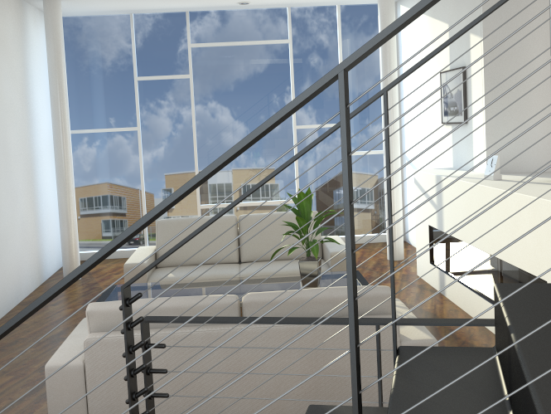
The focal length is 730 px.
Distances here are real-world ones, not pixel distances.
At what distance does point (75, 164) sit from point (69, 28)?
1.33m

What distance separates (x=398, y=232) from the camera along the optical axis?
21.4 ft

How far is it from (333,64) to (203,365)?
194 inches

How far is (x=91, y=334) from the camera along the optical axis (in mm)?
2981

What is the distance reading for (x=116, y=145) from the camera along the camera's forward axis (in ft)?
23.9

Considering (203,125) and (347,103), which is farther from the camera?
(203,125)

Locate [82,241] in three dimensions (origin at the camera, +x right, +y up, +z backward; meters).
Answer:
(-1.94, -0.35, -7.38)

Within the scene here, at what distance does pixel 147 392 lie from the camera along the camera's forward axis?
2.18 metres

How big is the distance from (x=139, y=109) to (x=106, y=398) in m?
4.68

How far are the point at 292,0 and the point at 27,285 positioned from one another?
11.4 ft

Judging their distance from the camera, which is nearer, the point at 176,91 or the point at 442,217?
the point at 442,217

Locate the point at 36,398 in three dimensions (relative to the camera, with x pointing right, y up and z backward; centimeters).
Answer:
(-115, -92, -357)

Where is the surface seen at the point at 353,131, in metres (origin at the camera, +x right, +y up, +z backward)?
(0.79, 0.77, -7.45)

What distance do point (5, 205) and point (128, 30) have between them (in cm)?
255

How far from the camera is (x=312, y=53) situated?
7.33 metres

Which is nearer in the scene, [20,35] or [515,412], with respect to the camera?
[515,412]

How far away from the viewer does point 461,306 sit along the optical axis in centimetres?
480

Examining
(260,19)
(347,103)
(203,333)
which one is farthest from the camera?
(260,19)

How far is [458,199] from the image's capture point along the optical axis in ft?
15.5

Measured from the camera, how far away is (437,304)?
4961 millimetres

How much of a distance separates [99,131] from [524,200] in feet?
15.5

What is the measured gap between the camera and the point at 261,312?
3.05 metres

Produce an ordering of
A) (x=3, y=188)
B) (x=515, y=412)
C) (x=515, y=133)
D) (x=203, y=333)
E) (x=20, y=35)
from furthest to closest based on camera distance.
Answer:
(x=20, y=35), (x=3, y=188), (x=515, y=133), (x=203, y=333), (x=515, y=412)
